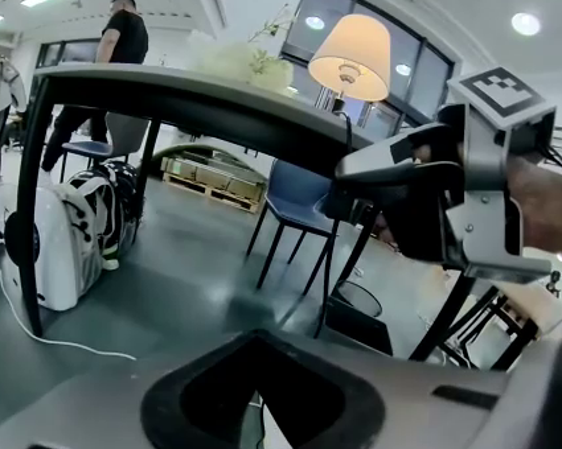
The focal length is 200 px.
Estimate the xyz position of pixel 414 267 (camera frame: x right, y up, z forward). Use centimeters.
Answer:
(217.8, -66.6, 297.2)

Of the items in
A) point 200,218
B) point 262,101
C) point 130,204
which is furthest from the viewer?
point 200,218

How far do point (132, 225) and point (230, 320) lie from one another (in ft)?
2.114

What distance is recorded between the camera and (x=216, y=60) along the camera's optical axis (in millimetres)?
210

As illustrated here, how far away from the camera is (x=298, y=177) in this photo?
49.09 inches

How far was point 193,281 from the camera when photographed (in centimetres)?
87.9

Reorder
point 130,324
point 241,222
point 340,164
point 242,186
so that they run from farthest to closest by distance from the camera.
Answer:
point 242,186, point 241,222, point 130,324, point 340,164

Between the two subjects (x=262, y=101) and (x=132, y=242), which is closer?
(x=262, y=101)

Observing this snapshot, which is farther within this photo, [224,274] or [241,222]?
[241,222]

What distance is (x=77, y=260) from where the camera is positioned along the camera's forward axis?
444 mm

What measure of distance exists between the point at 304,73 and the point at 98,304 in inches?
163.09

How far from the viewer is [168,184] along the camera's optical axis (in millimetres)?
2042

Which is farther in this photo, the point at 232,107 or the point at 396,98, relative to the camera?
the point at 396,98

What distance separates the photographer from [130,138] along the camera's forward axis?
99.9cm

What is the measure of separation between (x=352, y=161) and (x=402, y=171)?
0.046m

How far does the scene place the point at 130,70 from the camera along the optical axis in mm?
177

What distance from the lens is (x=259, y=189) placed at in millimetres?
2201

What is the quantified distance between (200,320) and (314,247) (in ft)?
4.620

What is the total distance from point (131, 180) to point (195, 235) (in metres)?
0.555

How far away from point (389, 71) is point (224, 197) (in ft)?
6.510

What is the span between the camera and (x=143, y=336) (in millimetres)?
524

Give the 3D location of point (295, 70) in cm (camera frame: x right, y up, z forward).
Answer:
(32.8, 273.5, 311.8)

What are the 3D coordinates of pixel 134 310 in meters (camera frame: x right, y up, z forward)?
(-0.541, -0.325, 0.587)
